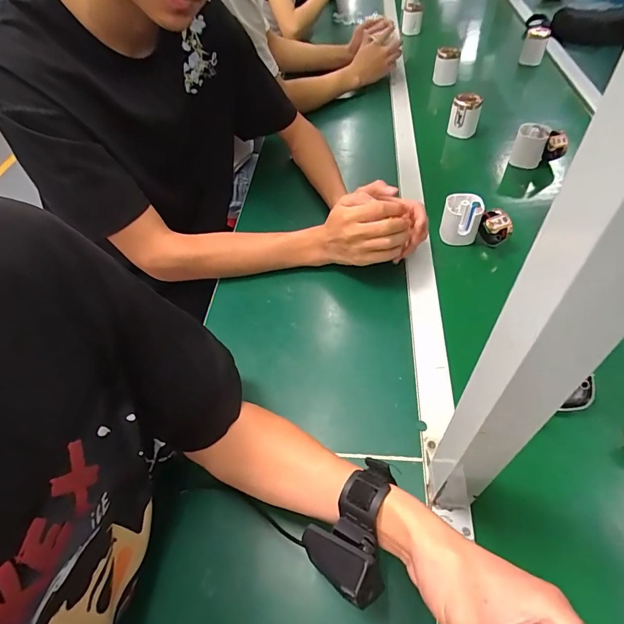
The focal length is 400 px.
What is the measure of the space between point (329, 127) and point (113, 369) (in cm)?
90.4

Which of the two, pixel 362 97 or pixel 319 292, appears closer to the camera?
pixel 319 292

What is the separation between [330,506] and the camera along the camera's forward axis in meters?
0.34

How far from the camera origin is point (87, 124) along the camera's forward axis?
0.53 m

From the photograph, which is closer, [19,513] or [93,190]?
[19,513]

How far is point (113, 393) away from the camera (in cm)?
27.4

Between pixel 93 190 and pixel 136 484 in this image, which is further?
pixel 93 190

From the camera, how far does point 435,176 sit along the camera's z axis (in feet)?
3.15

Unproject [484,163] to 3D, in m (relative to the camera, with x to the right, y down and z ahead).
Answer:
(0.364, -0.314, 0.846)

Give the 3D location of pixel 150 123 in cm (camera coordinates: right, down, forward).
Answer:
(-24.5, -28.7, 61.0)

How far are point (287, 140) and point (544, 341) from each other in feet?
2.53

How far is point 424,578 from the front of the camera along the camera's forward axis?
10.44 inches

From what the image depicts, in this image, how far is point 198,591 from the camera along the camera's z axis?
1.312 feet

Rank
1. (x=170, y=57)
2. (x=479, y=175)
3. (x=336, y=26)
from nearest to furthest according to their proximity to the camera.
(x=170, y=57), (x=479, y=175), (x=336, y=26)

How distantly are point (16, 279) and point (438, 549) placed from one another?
11.99 inches

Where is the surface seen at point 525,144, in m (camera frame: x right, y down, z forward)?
(0.409, -0.319, 0.766)

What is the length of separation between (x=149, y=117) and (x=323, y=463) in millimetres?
558

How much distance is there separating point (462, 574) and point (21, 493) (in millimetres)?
262

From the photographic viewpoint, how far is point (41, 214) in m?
0.25

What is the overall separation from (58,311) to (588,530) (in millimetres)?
496

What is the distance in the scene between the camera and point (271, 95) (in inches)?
31.14

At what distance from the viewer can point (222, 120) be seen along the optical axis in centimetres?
74.6

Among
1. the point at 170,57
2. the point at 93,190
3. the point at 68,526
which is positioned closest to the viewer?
the point at 68,526
